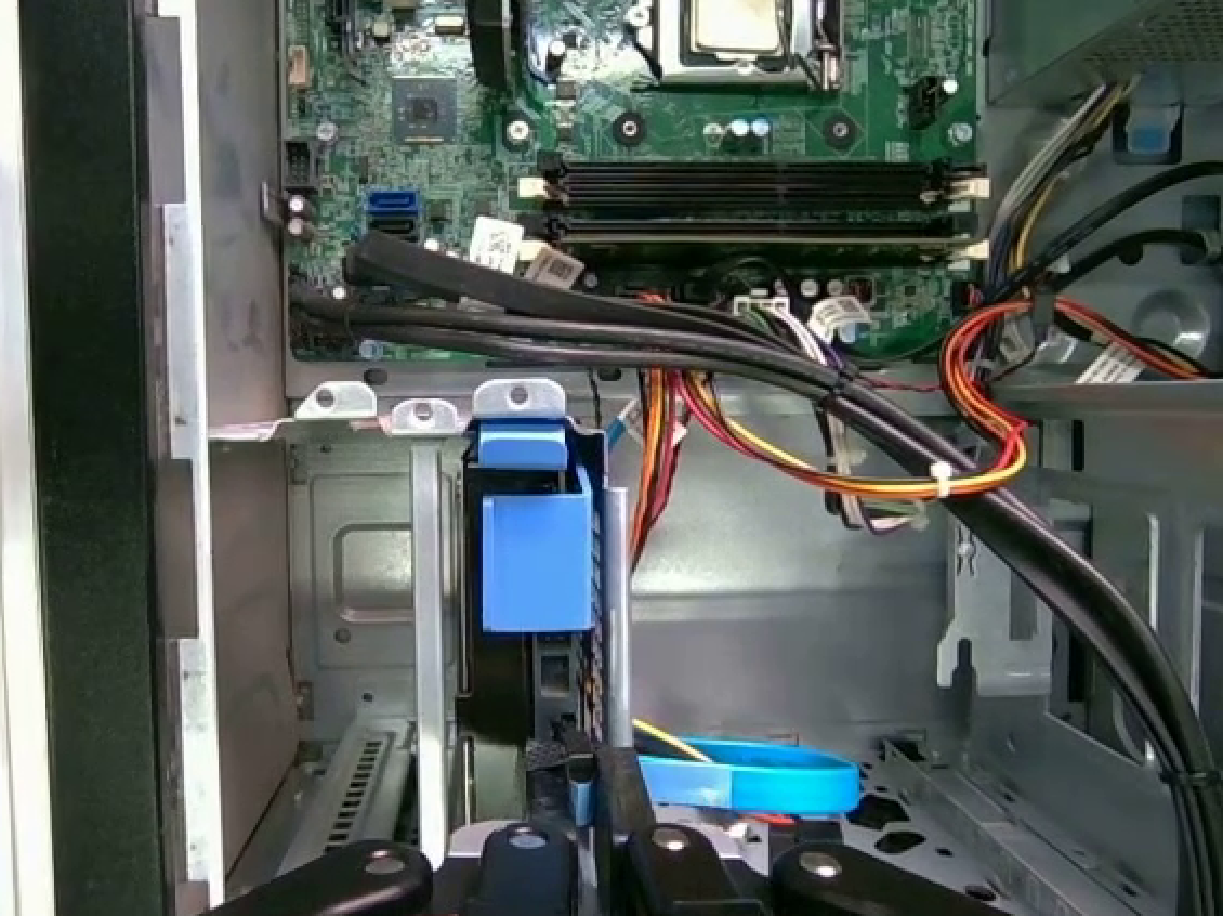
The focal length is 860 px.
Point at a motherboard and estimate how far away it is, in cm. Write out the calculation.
Position in the image: (656, 92)
Endpoints: (284, 132), (977, 132)
Apparent size = 977 - 284 = 693 px
True size ~ 24.3 cm
Depth = focal length * true size / apparent size = 860 * 24.3 / 693 = 30.2 cm
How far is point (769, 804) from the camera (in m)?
0.157
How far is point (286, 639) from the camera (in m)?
0.302
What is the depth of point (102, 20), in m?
0.139
